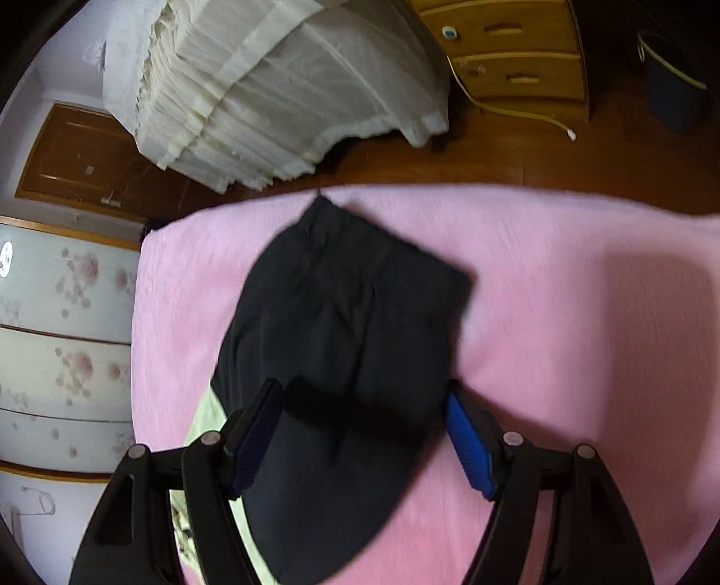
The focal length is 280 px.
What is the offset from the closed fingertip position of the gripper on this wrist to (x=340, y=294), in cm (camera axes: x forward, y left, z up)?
(0.0, 1.1, 4.4)

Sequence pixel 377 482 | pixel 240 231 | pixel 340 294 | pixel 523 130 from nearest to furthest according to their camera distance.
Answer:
pixel 377 482 < pixel 340 294 < pixel 240 231 < pixel 523 130

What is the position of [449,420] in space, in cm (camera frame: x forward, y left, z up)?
(9.6, -3.4, -4.2)

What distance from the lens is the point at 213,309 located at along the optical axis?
23.0 cm

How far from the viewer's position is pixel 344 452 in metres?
0.11

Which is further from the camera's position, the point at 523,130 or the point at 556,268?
the point at 523,130

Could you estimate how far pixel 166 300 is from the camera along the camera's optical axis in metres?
0.36

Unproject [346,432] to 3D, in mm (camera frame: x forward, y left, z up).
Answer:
(114, 6, -54)

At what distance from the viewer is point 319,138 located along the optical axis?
80.9cm

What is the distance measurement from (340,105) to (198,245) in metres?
0.61

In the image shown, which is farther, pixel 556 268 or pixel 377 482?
pixel 377 482

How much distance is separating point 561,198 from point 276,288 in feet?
0.47

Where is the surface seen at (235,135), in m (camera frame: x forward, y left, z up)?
(0.767, 0.444, 0.620)

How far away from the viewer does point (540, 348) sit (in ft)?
0.27

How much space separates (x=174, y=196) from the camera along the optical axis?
1.94 meters

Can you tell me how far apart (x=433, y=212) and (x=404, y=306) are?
0.04m

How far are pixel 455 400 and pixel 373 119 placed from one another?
810 mm

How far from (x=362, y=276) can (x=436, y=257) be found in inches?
1.42

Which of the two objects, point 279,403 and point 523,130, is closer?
point 279,403

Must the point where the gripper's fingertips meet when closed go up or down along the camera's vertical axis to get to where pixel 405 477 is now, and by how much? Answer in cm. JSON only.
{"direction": "down", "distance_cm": 3.6}

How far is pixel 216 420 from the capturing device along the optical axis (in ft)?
0.64

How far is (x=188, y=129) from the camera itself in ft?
2.43

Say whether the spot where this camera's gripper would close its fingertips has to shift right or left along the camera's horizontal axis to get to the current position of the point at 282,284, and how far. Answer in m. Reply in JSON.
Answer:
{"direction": "left", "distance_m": 0.043}

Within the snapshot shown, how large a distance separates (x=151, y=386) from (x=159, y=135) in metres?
1.09

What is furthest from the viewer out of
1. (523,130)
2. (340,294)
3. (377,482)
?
(523,130)

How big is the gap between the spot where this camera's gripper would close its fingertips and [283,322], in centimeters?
5.0

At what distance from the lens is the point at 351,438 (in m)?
0.11
